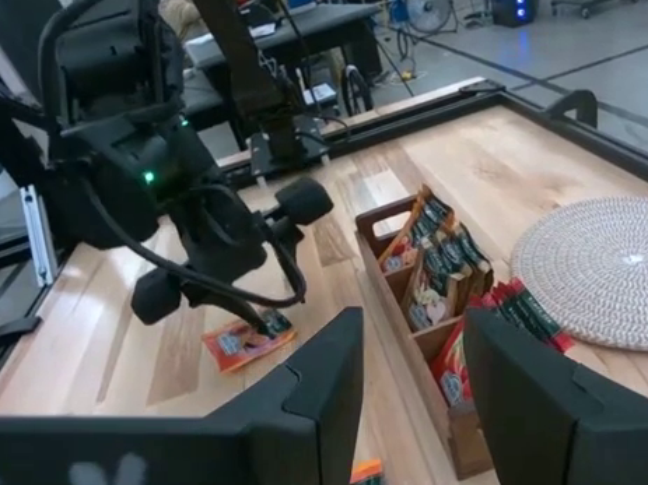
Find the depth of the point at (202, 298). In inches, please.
about 15.8 inches
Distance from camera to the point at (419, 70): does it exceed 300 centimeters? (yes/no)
yes
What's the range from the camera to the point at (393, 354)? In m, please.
about 0.365 meters
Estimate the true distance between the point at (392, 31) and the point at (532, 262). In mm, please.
about 5158 millimeters
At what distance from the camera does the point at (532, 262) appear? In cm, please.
about 39.2 centimeters
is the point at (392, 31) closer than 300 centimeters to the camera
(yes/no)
no
